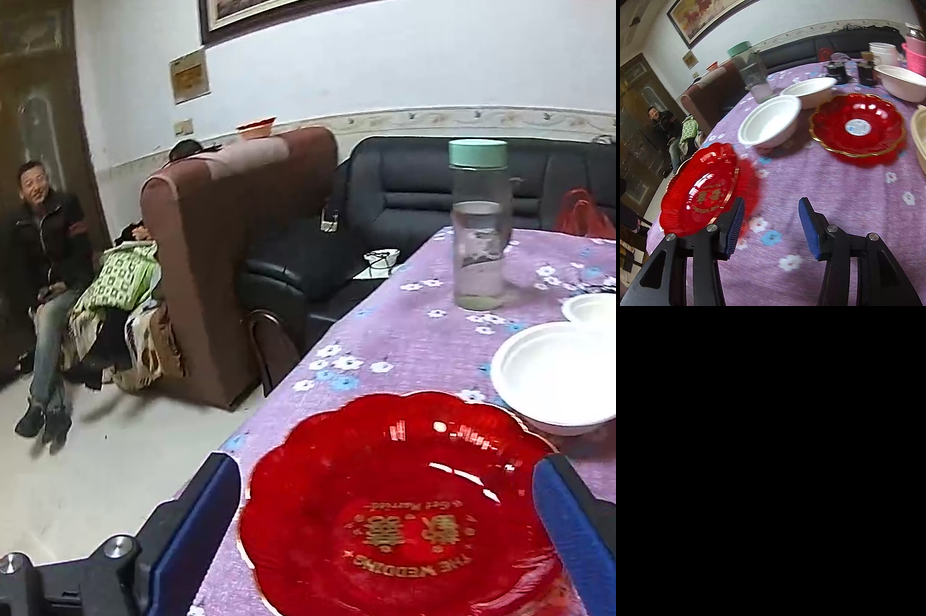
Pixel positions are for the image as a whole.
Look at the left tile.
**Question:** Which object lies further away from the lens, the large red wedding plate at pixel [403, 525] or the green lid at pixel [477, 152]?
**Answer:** The green lid

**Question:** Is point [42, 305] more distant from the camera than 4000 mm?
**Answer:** No

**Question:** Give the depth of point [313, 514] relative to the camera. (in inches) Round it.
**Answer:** 10 in

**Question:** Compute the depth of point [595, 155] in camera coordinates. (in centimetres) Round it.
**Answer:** 123 cm

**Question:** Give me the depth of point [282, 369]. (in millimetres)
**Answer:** 1568 mm

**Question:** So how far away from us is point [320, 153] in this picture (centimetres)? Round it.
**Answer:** 182 cm

